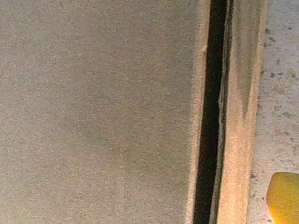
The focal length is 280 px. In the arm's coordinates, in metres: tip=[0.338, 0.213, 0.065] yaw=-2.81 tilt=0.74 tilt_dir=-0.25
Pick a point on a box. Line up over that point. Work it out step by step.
Box: pixel (78, 81)
Where the gripper would land: (170, 161)
Offset right in the picture ≈ -0.044 m
Offset up in the picture ≈ 0.032 m
Picture right, in the arm's axes = (cos(yaw), sin(yaw)) = (cos(-2.81), sin(-2.81)) = (-0.946, -0.326)
Picture up, in the arm's axes = (-sin(yaw), cos(yaw)) = (0.326, -0.946)
Move = offset right × picture right + offset up × picture up = -0.044 × (-0.946, -0.326) + 0.032 × (0.326, -0.946) = (0.052, -0.016) m
Target = tip + move = (0.338, 0.213) + (0.052, -0.016) = (0.390, 0.197) m
Distance to move = √(0.052² + (-0.016)²) = 0.054 m
Lined up before the move (within 0.02 m)? 0.054 ≥ 0.02, so no
